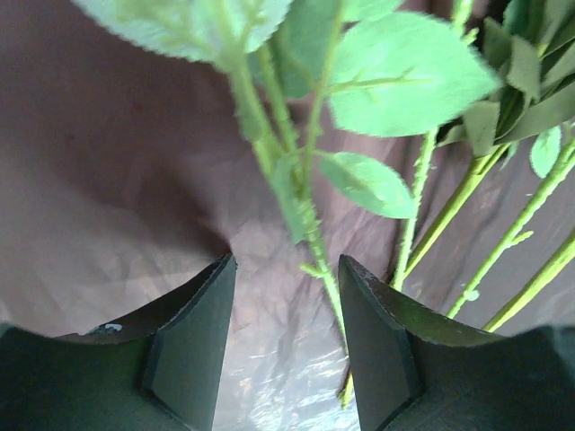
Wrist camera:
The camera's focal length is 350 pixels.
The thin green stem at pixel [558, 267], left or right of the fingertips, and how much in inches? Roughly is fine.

Estimate: 5 inches right.

